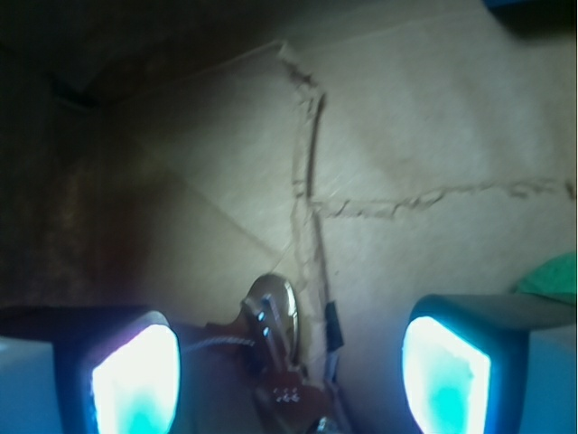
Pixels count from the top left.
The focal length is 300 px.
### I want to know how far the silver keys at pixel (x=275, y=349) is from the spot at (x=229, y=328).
1.7 centimeters

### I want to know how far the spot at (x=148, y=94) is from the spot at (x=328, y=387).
13.1 centimeters

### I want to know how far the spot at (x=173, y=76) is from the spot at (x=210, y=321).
9.9 centimeters

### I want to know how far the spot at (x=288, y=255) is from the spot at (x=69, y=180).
9.6 centimeters

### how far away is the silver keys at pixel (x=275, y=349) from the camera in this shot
9.2 centimeters

